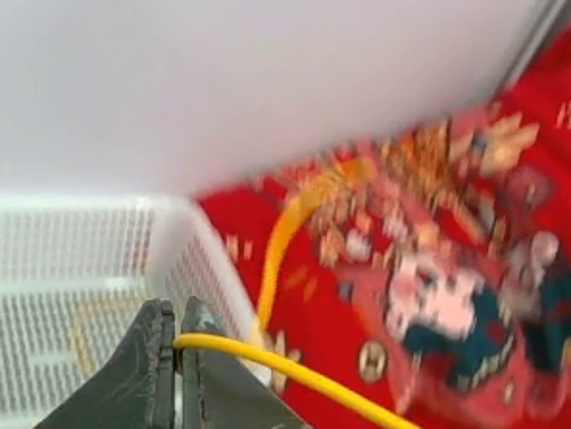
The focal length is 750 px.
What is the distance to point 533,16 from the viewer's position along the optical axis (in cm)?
94.0

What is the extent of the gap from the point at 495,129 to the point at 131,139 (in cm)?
39.6

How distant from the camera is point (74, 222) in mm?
783

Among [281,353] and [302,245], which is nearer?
[281,353]

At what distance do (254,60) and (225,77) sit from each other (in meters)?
0.035

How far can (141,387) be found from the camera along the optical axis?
95mm

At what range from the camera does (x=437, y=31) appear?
2.912 ft

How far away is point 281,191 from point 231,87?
0.127m

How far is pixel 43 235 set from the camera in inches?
30.47

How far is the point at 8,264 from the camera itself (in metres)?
0.772

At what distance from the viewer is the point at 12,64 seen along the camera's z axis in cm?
64.7

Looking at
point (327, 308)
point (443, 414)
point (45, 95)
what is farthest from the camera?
point (443, 414)

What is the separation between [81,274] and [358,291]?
0.305m

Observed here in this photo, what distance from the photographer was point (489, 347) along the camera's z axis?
0.789 m

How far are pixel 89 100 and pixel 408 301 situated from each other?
368 millimetres

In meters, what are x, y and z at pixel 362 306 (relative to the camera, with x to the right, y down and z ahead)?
(0.072, 0.089, 0.743)

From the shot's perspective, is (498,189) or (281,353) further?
(498,189)

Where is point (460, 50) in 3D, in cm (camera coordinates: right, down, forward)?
(20.3, -19.3, 92.8)

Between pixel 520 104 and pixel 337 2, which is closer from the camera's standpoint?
pixel 337 2

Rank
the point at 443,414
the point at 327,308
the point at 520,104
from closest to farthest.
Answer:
the point at 327,308
the point at 443,414
the point at 520,104

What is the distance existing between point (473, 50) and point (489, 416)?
426 millimetres

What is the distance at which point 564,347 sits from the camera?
0.824 m

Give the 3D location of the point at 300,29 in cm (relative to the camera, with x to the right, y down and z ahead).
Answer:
(1.4, -19.0, 78.5)
